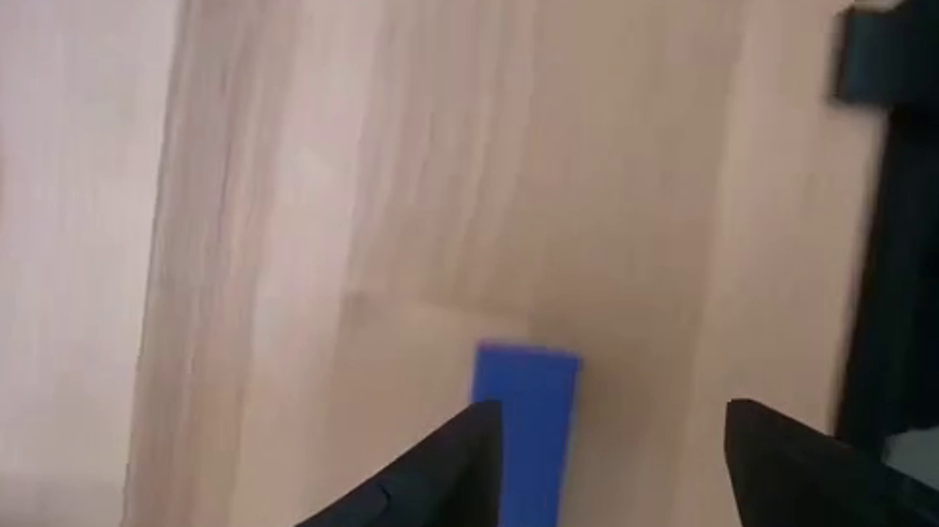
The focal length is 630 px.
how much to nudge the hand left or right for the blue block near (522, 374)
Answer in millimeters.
Around 17 mm left.
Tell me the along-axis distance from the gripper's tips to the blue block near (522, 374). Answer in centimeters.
3.3 cm or so.
